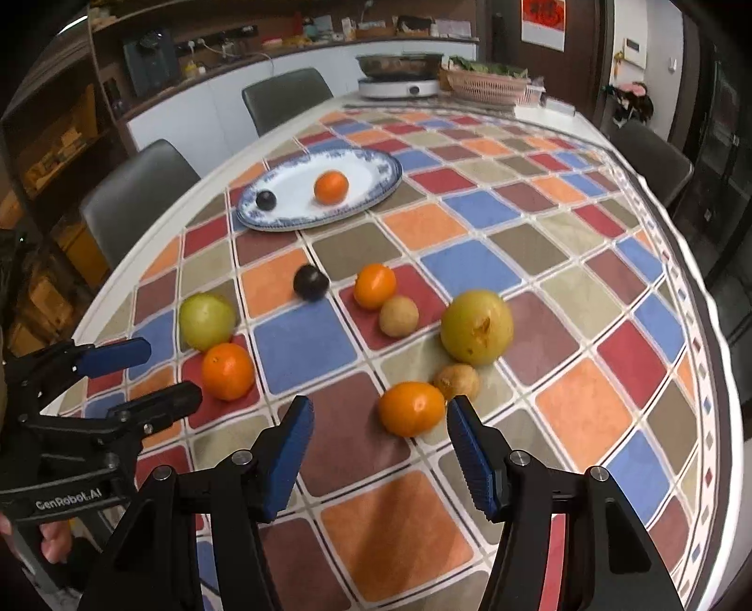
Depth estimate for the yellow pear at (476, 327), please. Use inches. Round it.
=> Depth: 6 inches.
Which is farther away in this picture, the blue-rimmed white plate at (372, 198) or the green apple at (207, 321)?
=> The blue-rimmed white plate, I'd say.
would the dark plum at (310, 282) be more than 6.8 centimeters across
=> No
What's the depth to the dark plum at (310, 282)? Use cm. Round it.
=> I'd estimate 21 centimeters.
